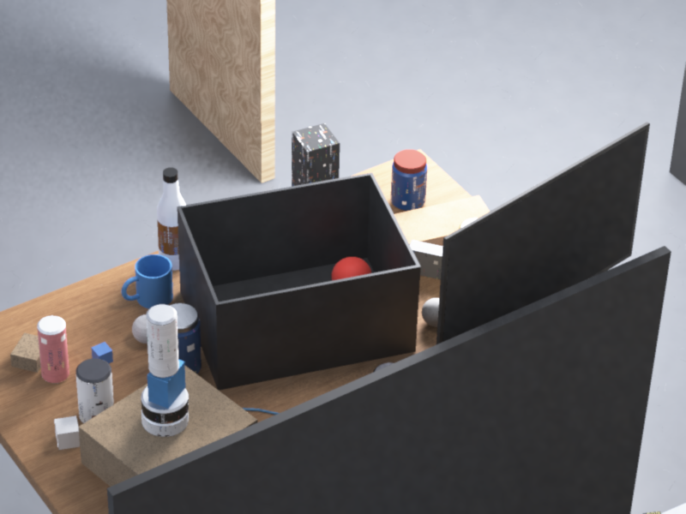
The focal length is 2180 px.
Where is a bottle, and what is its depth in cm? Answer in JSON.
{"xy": [169, 217], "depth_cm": 435.9}
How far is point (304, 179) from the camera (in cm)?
446.4
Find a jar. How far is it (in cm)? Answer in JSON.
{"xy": [409, 180], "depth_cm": 455.1}
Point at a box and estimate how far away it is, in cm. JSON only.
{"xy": [166, 387], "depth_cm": 387.4}
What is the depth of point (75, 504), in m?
3.950
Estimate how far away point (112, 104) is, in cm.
603.8
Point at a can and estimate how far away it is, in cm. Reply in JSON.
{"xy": [93, 388], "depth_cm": 403.1}
